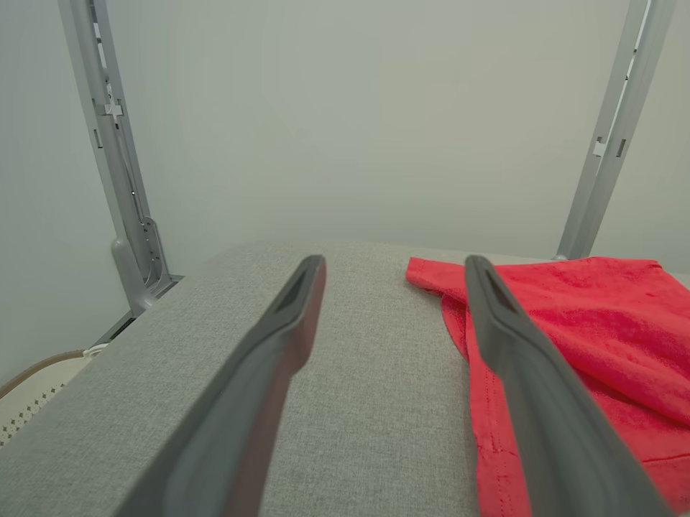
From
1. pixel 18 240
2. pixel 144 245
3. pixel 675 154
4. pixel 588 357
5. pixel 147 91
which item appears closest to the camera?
pixel 588 357

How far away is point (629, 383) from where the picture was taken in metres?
0.229

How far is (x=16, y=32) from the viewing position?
50.0 centimetres

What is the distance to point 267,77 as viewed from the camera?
685 mm

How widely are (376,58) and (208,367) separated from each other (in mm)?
594

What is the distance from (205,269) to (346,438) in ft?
1.005

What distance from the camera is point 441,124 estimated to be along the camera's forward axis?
664mm

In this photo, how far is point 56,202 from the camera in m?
0.609

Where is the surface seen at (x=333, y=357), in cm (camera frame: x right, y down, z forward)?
(-0.9, 8.2, 29.5)

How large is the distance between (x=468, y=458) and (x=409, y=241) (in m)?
0.600

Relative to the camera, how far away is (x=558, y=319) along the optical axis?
11.60 inches

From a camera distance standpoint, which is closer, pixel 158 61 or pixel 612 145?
pixel 612 145

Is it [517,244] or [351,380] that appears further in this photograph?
[517,244]

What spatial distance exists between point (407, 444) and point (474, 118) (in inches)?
24.02

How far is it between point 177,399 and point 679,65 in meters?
0.885

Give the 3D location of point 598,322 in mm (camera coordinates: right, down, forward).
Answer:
(219, 56, 283)

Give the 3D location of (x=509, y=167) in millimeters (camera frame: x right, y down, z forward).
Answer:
(332, -185, 676)

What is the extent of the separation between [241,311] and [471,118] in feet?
1.819

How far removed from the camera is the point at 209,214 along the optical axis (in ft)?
2.799

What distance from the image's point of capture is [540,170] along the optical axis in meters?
0.667

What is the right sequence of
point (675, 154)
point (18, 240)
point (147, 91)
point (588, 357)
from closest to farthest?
point (588, 357)
point (18, 240)
point (675, 154)
point (147, 91)

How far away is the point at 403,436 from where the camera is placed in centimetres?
23.3

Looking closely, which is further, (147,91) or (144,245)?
(144,245)
